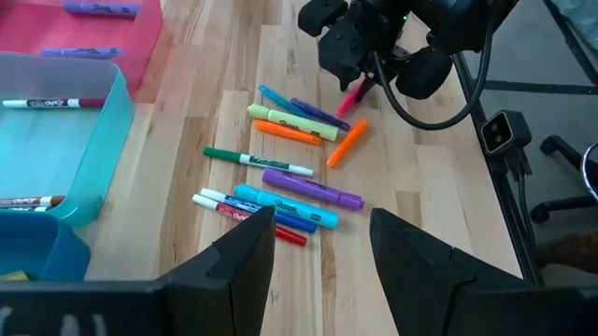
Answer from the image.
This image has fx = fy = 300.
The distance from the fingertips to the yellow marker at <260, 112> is 310 mm.
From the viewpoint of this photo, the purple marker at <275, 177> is 352 mm away.
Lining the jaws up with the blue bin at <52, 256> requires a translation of 215 mm left and 95 mm down.
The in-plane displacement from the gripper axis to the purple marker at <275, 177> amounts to 41 mm left and 72 mm down.
